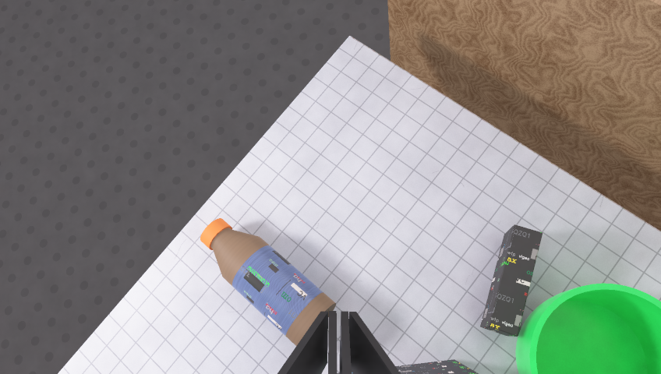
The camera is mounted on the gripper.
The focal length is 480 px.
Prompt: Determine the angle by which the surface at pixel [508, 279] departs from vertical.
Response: 90 degrees.

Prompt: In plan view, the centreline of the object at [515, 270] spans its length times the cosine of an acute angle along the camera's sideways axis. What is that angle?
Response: 71 degrees.

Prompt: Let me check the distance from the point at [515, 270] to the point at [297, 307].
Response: 18.9 centimeters.

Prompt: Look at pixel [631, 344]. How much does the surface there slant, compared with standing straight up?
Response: 90 degrees.

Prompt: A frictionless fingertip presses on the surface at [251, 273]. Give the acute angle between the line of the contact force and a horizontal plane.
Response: 85 degrees.

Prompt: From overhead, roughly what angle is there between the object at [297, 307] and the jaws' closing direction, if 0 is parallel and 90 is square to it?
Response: 39 degrees.

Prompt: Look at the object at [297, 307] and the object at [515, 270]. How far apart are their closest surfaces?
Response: 13.2 centimeters.

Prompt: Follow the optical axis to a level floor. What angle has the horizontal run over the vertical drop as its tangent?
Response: 18 degrees.

